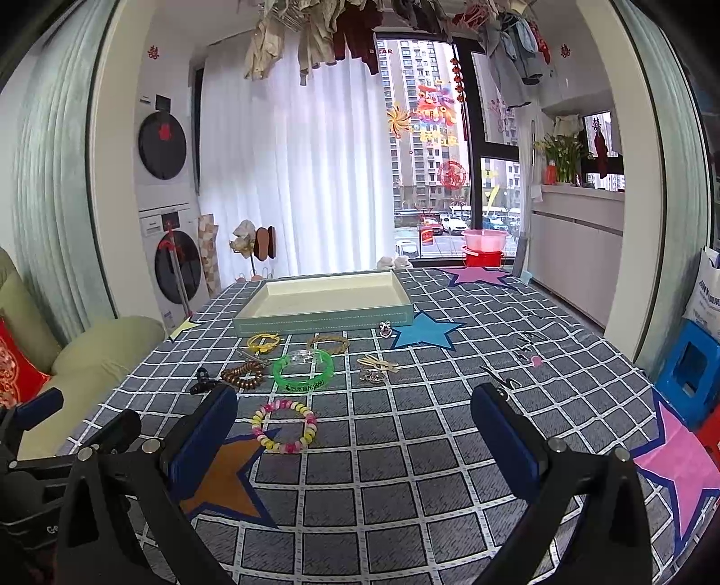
What distance separates point column 236, row 254 from point column 444, row 394?
(A) 167.9 in
(B) 321.2 in
(C) 87.7 in
(D) 45.9 in
C
What distance separates point column 555, row 327 from the black hair clip located at column 203, row 381?
(A) 20.4 in
(B) 34.1 in
A
What distance separates the empty pale blue tray located at column 324, row 315 from point column 376, row 327?
(A) 14.0 in
(B) 3.2 in
(C) 1.5 in
(D) 6.7 in
B
What distance separates point column 292, row 347 from point column 373, row 474?
(A) 2.5 in
(B) 9.3 in
(C) 4.8 in
(D) 18.2 in
B
Compare the empty pale blue tray located at column 324, row 315 with the black hair clip located at column 203, row 381: which one is closer to the camera?
(A) the black hair clip
(B) the empty pale blue tray
A
Can you tell me whether point column 376, row 327 or point column 236, row 254 is closer to the camera?
(A) point column 236, row 254
(B) point column 376, row 327
B
